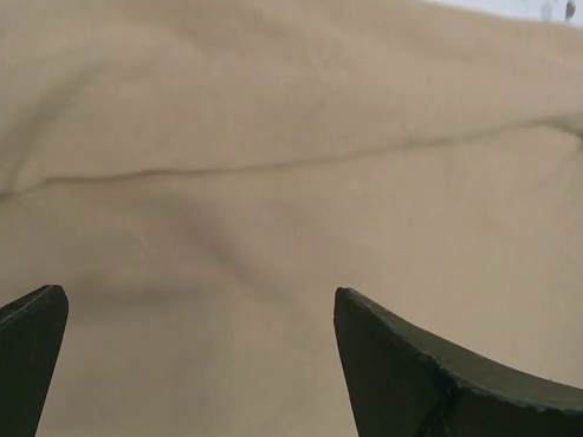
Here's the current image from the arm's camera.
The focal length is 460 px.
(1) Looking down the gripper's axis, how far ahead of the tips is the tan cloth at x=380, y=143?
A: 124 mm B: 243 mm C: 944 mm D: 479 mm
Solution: A: 124 mm
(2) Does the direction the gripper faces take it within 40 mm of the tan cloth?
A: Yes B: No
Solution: B: No
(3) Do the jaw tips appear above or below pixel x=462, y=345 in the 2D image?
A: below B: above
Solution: B: above
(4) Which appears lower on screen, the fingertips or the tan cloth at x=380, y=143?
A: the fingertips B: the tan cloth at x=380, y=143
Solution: A: the fingertips
